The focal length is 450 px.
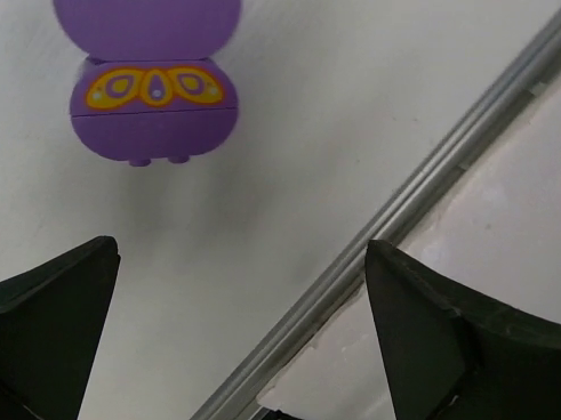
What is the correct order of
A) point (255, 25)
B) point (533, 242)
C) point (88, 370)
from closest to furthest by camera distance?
1. point (88, 370)
2. point (255, 25)
3. point (533, 242)

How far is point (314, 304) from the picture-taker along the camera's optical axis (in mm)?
293

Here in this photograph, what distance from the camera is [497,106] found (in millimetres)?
262

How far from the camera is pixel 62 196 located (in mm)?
201

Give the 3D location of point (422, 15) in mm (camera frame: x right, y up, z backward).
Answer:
(68, 94, -217)

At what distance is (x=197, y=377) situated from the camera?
11.46 inches

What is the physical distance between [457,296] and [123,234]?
0.558 feet

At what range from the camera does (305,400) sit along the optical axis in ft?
1.09

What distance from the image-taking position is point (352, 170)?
0.818ft

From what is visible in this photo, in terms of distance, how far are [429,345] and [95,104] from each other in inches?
5.22

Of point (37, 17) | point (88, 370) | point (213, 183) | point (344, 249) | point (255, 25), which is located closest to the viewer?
point (88, 370)

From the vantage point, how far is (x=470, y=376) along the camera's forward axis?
3.12 inches

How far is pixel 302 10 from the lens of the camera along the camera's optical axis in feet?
0.64

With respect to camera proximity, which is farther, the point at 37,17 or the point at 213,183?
the point at 213,183

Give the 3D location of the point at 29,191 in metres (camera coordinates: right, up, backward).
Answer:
(-0.113, 0.008, -0.194)

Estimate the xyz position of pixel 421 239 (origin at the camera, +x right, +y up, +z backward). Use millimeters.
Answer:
(89, -18, -291)

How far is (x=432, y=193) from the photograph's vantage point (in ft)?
0.92

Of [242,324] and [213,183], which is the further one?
[242,324]

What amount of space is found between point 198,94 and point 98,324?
0.291ft

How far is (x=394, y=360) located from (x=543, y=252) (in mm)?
273

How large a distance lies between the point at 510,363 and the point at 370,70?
180mm

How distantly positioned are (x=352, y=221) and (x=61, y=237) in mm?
159

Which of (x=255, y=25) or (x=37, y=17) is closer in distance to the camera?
(x=37, y=17)
